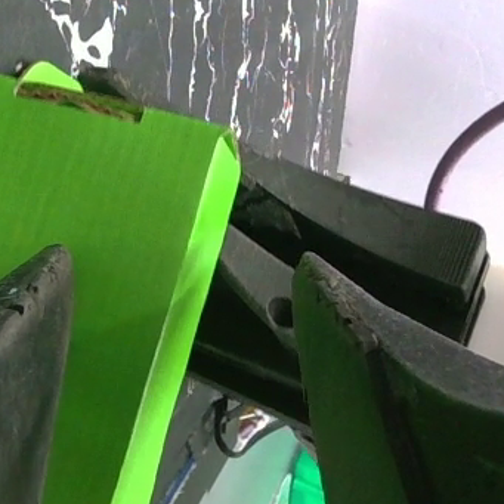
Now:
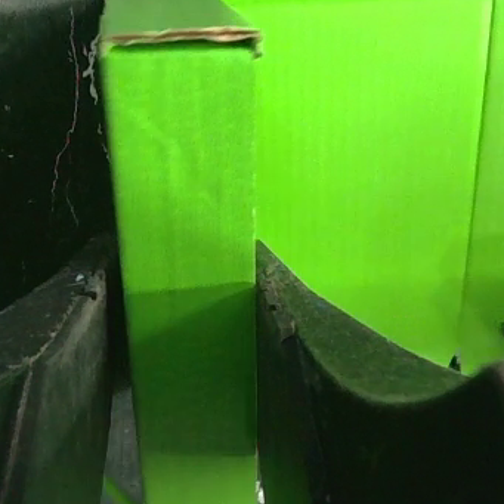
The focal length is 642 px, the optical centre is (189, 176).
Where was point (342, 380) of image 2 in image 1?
on the gripper
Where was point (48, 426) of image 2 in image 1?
on the gripper
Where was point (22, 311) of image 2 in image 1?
on the gripper
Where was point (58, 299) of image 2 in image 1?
on the gripper
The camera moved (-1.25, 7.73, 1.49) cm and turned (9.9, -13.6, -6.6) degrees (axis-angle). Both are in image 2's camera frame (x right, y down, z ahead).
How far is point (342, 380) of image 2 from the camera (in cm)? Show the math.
In image 1: it moves with the camera, so can't triangulate
Depth ≈ 6.8 cm
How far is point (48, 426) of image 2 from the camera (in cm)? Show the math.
In image 1: it moves with the camera, so can't triangulate
Depth ≈ 7.2 cm
